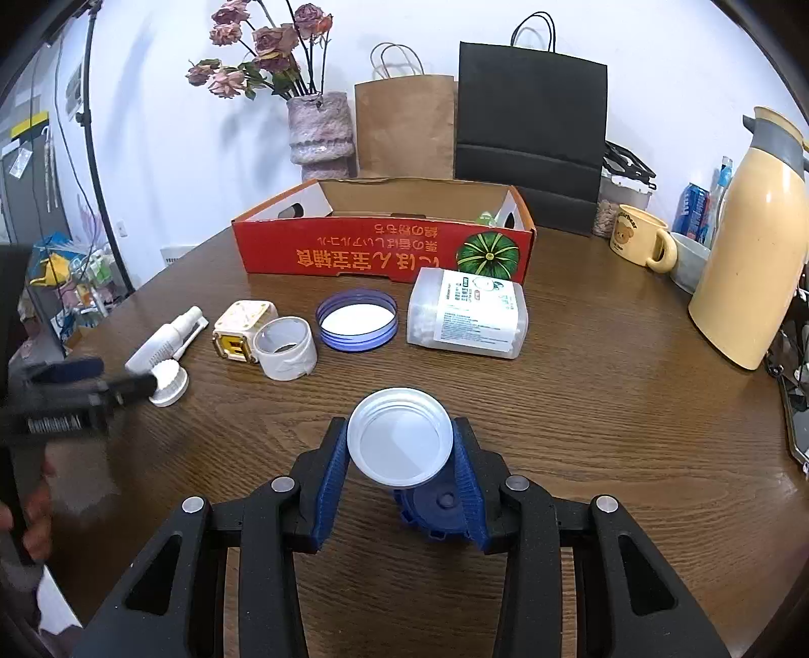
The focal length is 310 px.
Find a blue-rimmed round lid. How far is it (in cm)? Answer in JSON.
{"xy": [355, 321], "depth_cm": 25.9}
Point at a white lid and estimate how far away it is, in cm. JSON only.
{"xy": [400, 430], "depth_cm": 11.3}
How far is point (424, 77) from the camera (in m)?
0.41
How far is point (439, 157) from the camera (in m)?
0.49
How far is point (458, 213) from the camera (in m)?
0.46
